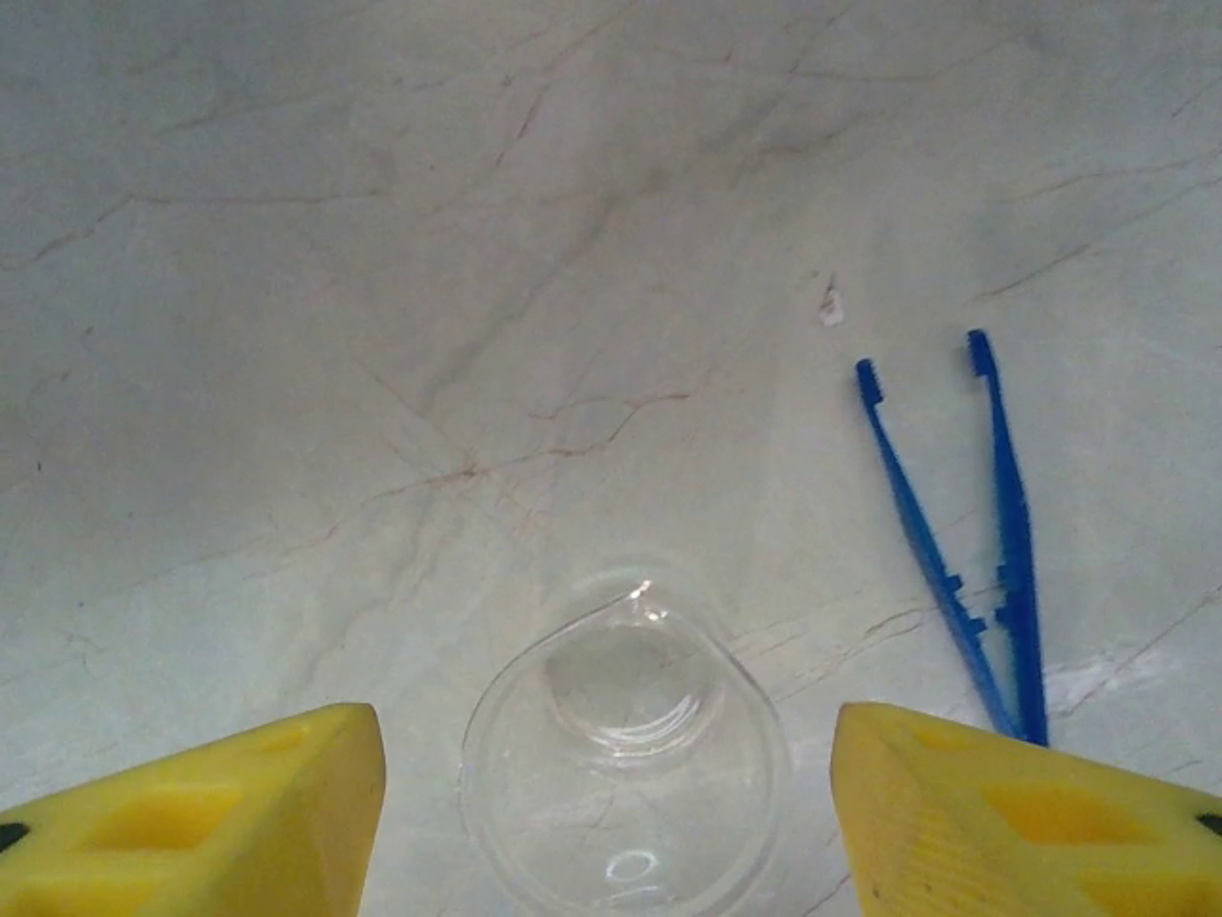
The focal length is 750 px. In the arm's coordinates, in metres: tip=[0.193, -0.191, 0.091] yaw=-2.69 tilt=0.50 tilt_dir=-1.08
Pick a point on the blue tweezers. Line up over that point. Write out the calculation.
Blue tweezers: pixel (1016, 574)
Where the gripper would land: (611, 632)
Gap right in the image ≈ 0.088 m
Gap up in the image ≈ 0.013 m
Image right, in the arm's axes = (cos(yaw), sin(yaw)) = (cos(-2.69), sin(-2.69)) = (-0.900, -0.436)
Image up, in the arm's axes = (-sin(yaw), cos(yaw)) = (0.436, -0.900)
Move = gap right × image right + gap up × image up = 0.088 × (-0.900, -0.436) + 0.013 × (0.436, -0.900) = (-0.074, -0.050) m
New position = tip + move = (0.193, -0.191) + (-0.074, -0.050) = (0.119, -0.241) m
Distance to move = √((-0.074)² + (-0.050)²) = 0.089 m
Already lined up (within 0.02 m)? 0.089 ≥ 0.02, so no
